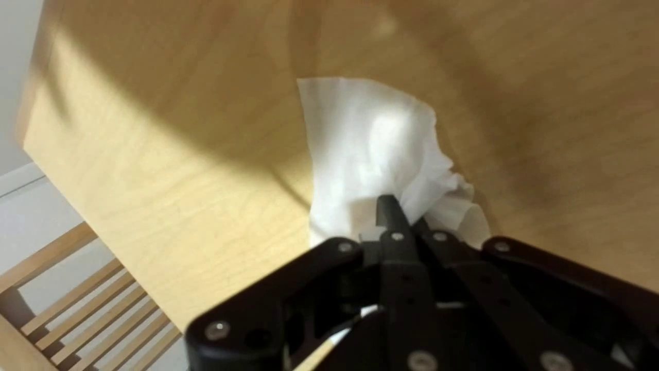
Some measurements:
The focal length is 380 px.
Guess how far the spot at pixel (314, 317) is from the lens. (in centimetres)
That's 11.1 centimetres.

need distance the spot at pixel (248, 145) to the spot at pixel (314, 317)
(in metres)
Close to 0.128 metres.

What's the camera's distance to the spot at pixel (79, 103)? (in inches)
Approximately 11.2 inches.

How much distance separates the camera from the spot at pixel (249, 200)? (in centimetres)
Close to 24.1 centimetres.

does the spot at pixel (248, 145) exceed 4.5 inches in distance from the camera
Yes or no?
yes

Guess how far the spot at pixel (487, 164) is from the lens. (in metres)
I'd estimate 0.151 metres.

